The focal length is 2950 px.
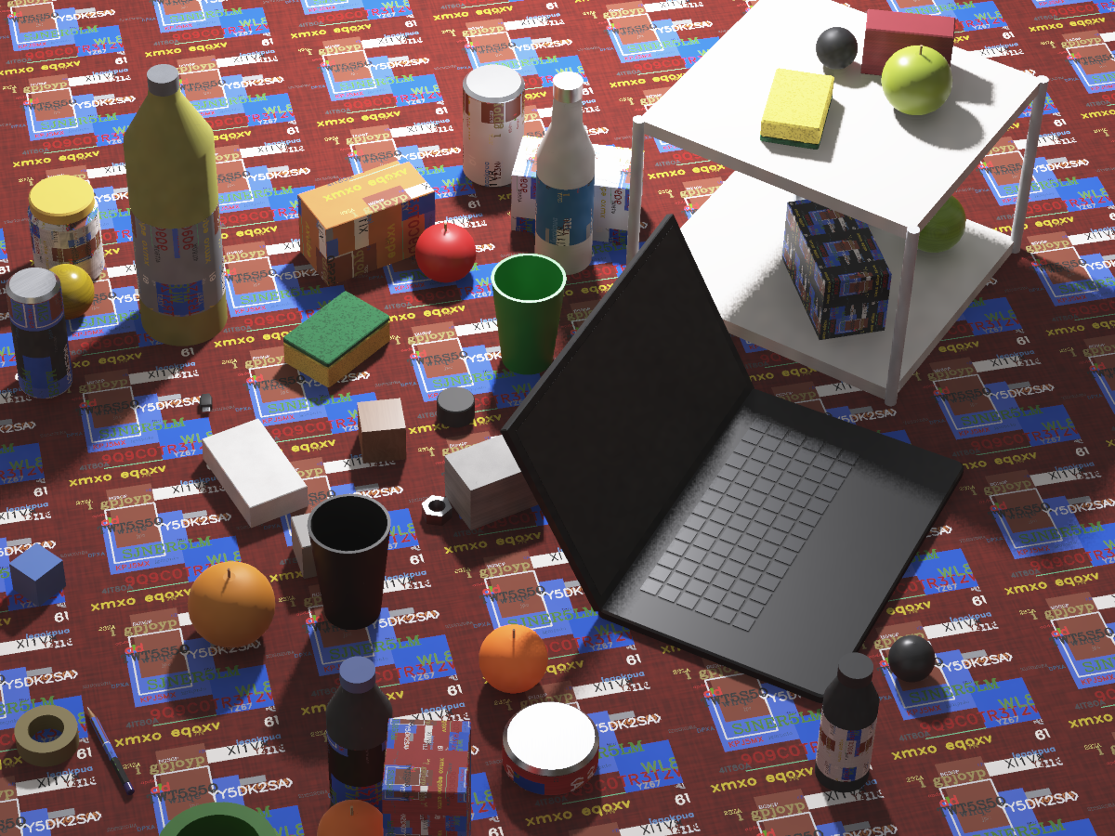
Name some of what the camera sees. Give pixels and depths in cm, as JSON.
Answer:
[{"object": "plug", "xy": [205, 403], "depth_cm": 292.2}, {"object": "sponge", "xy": [796, 109], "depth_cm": 288.9}]

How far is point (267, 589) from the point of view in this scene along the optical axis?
267.4cm

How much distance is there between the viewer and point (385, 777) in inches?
91.45

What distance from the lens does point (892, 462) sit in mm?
2875

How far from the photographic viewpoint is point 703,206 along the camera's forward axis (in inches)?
123.94

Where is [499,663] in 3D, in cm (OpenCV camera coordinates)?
(-5.2, 21.9, 262.9)

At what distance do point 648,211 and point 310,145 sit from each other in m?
0.383

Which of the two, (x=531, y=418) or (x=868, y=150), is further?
(x=868, y=150)

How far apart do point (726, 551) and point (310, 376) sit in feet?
1.557

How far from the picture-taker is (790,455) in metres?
2.878

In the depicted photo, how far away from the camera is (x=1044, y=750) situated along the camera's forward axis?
8.627 ft

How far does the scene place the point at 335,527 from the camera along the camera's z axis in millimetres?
2701

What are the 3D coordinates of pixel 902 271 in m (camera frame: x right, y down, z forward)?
(0.332, -0.141, 2.833)

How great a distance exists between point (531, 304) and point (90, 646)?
55.0 centimetres

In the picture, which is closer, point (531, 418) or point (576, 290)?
point (531, 418)

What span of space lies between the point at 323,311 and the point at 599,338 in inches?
14.42

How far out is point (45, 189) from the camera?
3012mm
